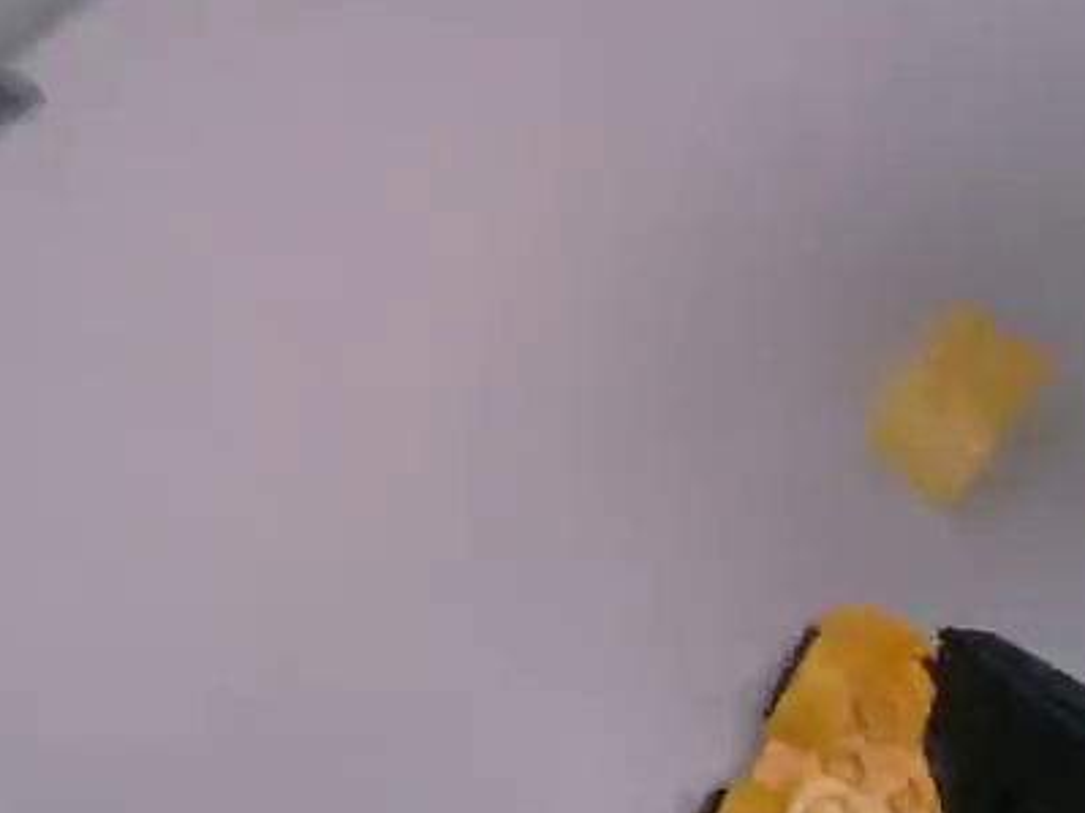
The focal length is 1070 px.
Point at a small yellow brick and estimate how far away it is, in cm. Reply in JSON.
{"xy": [974, 379], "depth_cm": 30.1}
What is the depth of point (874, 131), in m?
0.382
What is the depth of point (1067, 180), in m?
0.359
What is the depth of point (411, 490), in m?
0.325
